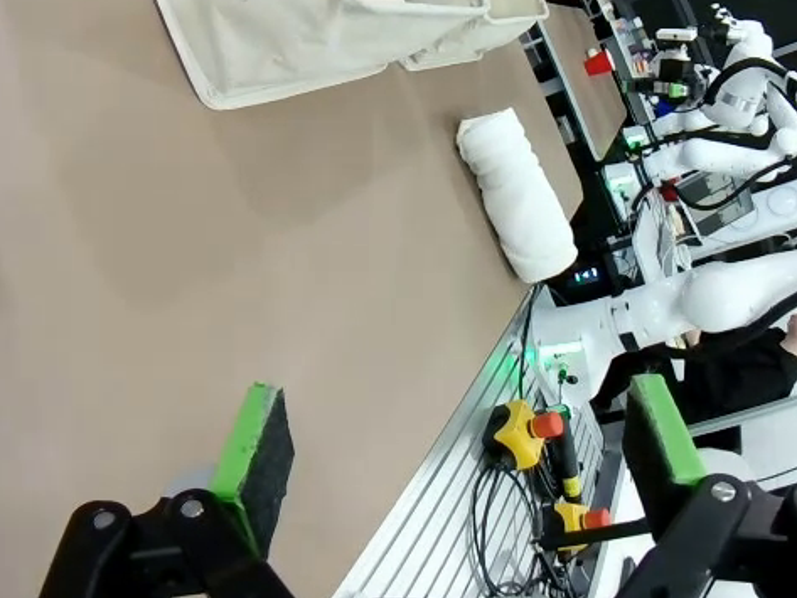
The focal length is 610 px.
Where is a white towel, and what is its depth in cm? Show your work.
Location: (523, 204)
Edge pixels: (483, 117), (553, 276)
Apparent size = √((553 − 483)² + (276 − 117)²) = 174 px
Real size ≈ 20.7 cm
Depth = focal length × real size / apparent size = 610 × 20.7 / 174 = 72.6 cm
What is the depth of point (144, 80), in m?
0.345
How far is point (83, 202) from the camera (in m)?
0.284
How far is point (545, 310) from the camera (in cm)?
113.1
